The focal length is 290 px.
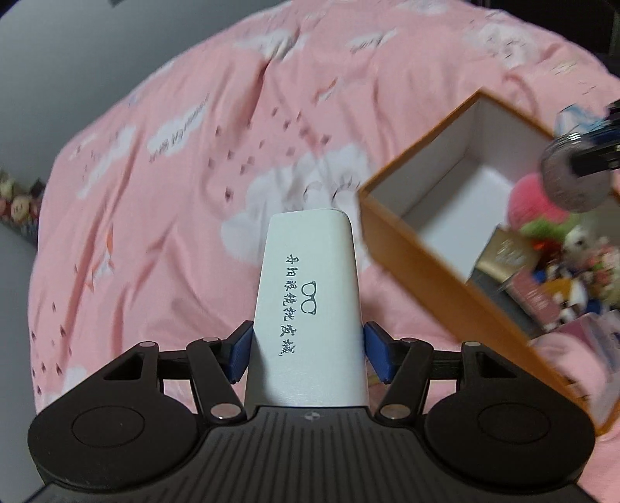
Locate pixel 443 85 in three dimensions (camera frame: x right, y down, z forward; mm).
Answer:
(193, -250, 334)

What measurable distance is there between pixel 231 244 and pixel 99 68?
181.4 cm

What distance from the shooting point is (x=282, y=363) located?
0.116m

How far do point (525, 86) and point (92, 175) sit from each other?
912 millimetres

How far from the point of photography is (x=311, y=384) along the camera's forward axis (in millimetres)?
108

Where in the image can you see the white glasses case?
(310, 309)

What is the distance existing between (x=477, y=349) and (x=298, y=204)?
290 mm

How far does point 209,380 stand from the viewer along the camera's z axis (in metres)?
0.075

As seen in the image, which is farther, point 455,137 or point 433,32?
point 433,32

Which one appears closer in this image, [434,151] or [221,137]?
[434,151]

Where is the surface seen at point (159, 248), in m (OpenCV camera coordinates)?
(-0.188, -0.011, 0.325)

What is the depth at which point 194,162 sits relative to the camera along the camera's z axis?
1.284 feet

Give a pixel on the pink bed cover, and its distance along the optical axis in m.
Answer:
(154, 193), 0.425 m

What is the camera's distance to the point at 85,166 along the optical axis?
65.0 cm

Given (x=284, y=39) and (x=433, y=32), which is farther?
(x=284, y=39)

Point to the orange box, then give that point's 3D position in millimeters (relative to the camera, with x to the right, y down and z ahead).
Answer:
(445, 286), at (106, 23, 209)

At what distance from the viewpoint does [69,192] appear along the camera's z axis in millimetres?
590

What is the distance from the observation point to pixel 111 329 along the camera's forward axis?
0.274m

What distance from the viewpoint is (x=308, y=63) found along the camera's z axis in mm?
551

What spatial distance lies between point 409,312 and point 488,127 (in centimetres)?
24.9
